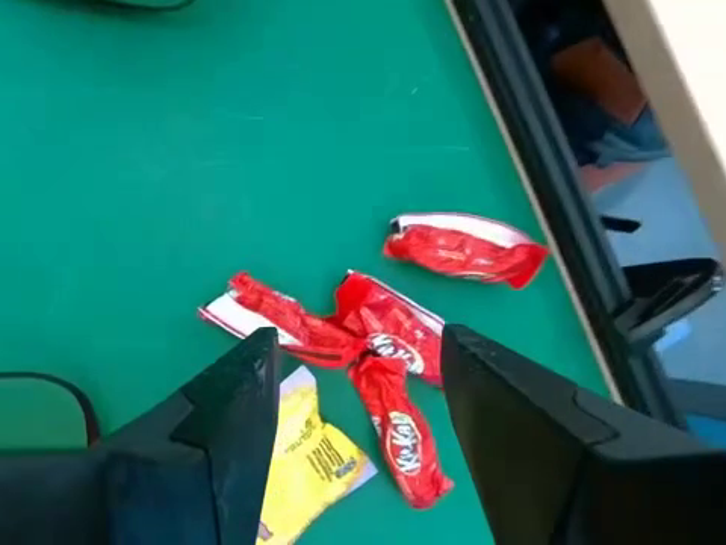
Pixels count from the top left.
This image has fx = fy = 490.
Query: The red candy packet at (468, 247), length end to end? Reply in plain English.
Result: I'd say 8.3cm.
